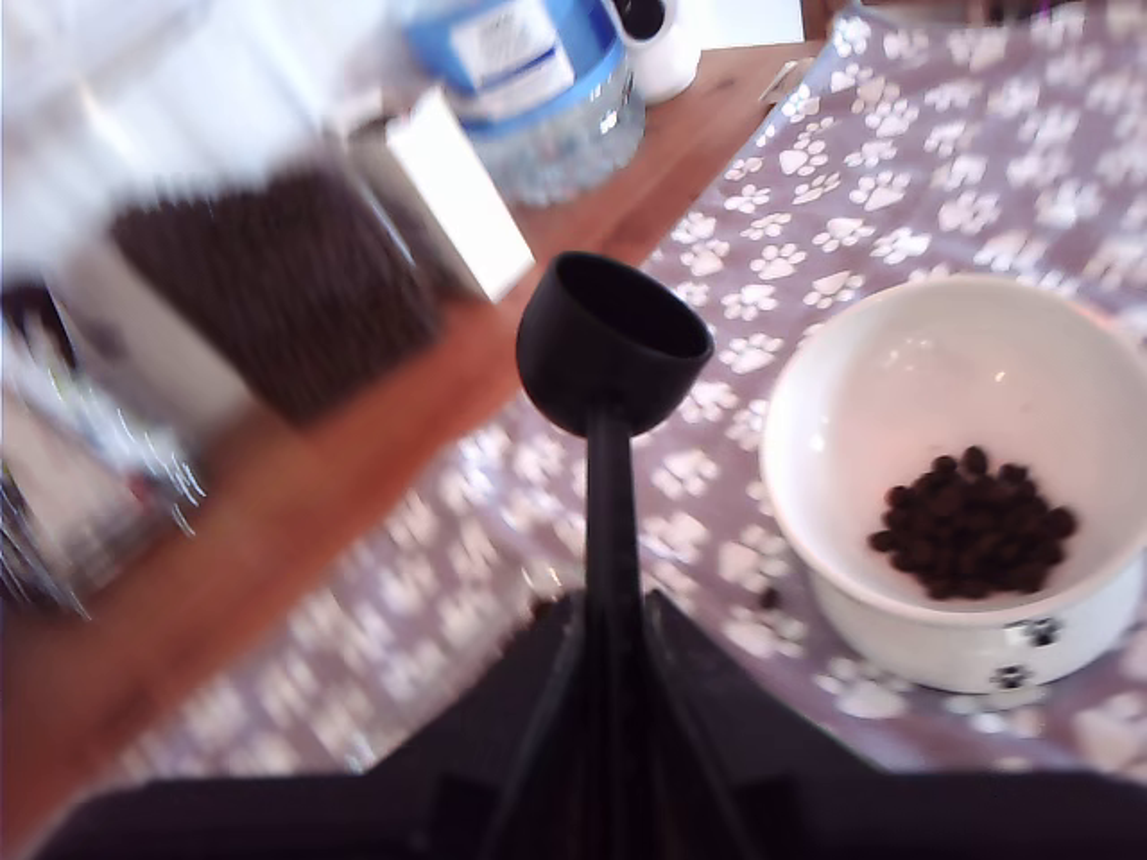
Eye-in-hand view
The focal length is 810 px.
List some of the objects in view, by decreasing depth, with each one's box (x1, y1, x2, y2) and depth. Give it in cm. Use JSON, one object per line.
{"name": "white ceramic bowl", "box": [762, 276, 1147, 692], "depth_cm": 32.5}
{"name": "brown kibble", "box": [961, 446, 989, 475], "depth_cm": 31.8}
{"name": "brown kibble", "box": [885, 486, 914, 507], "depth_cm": 31.5}
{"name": "brown kibble", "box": [930, 484, 964, 518], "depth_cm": 31.3}
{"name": "brown kibble", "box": [998, 462, 1029, 484], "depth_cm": 31.0}
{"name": "brown kibble", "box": [882, 509, 910, 530], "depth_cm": 30.7}
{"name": "brown kibble", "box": [984, 482, 1013, 509], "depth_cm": 30.5}
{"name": "brown kibble", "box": [964, 511, 996, 532], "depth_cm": 30.1}
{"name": "brown kibble", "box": [907, 539, 936, 570], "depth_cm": 29.7}
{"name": "brown kibble", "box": [927, 579, 957, 600], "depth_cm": 28.9}
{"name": "brown kibble", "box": [1045, 507, 1077, 539], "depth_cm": 28.8}
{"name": "brown kibble", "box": [957, 579, 989, 600], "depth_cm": 28.6}
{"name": "brown kibble", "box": [1032, 543, 1066, 566], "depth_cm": 28.3}

